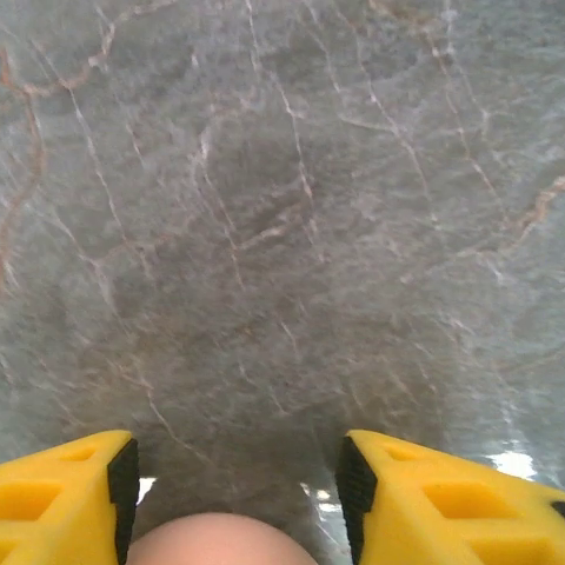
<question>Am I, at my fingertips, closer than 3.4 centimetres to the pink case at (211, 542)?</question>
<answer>yep</answer>
